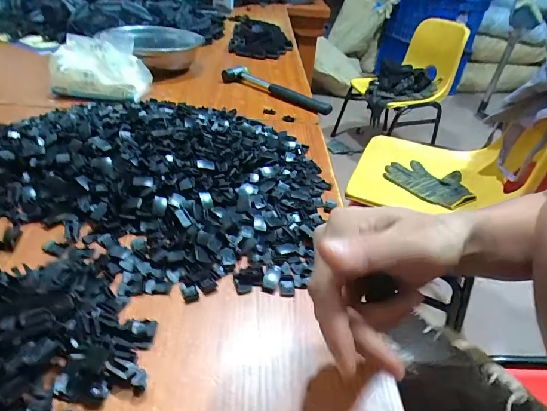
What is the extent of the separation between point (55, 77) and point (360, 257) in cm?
59.8

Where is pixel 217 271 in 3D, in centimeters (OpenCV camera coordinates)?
(-4.7, 5.6, 30.2)

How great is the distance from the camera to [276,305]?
285 millimetres

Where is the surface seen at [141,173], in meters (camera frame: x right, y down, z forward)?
(-0.137, -0.033, 0.369)

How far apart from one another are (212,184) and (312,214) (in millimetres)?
112

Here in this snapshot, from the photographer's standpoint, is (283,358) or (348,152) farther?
(348,152)

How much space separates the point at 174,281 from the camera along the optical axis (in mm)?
294

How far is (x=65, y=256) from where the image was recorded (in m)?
0.305

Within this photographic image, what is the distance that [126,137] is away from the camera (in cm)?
40.3

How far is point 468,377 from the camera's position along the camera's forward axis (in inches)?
12.63

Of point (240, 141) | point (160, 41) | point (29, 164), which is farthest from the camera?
point (160, 41)

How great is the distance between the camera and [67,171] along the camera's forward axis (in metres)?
0.364

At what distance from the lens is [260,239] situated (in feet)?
1.092

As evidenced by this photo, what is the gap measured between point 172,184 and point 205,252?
3.59 inches

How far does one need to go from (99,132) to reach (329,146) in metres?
1.552

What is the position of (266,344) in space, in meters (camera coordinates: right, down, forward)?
(-0.005, 0.101, 0.259)

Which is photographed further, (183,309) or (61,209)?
(61,209)

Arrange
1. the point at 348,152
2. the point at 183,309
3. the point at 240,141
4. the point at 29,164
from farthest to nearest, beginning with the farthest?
the point at 348,152
the point at 240,141
the point at 29,164
the point at 183,309

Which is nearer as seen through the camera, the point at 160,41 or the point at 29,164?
the point at 29,164

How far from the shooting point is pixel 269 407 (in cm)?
22.3

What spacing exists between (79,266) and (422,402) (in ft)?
1.072

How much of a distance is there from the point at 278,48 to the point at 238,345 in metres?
0.779

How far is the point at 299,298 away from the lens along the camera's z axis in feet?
0.947
